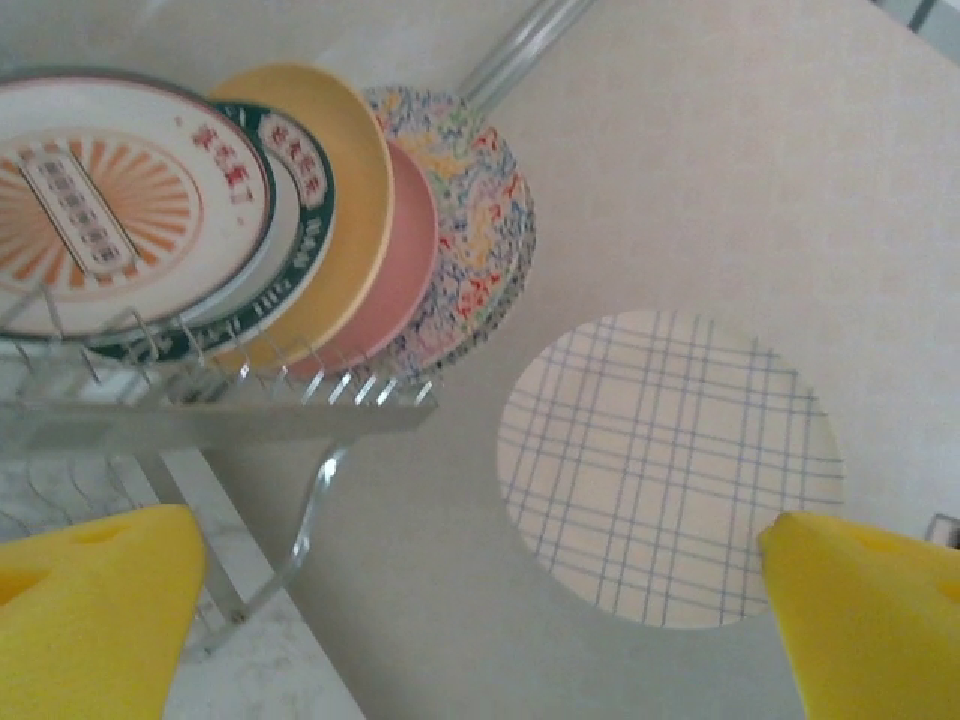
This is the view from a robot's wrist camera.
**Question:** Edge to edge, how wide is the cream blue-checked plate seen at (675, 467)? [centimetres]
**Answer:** Maybe 21.1 centimetres.

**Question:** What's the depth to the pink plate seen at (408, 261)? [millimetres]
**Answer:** Around 409 millimetres.

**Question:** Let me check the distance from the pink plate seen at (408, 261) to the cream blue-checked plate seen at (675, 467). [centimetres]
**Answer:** They're about 24.8 centimetres apart.

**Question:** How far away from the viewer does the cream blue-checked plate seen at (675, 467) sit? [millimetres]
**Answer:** The cream blue-checked plate seen at (675, 467) sits about 439 millimetres away.

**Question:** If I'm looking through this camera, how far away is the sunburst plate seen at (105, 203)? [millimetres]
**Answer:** 303 millimetres or so.

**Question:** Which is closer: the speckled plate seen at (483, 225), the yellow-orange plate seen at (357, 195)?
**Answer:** That's the yellow-orange plate.

